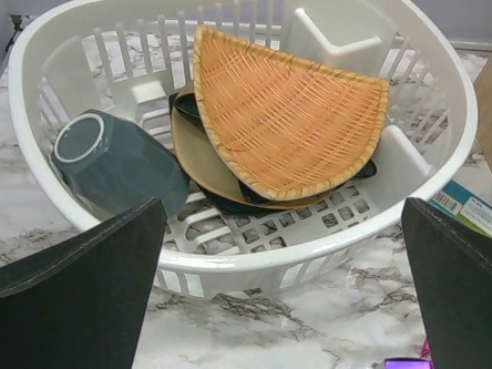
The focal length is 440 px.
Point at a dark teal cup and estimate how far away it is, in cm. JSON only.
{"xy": [113, 161], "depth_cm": 34.9}
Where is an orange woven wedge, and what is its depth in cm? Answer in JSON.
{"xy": [286, 115], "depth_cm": 48.8}
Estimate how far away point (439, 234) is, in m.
0.11
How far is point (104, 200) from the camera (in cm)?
36.7
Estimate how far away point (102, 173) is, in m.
0.35
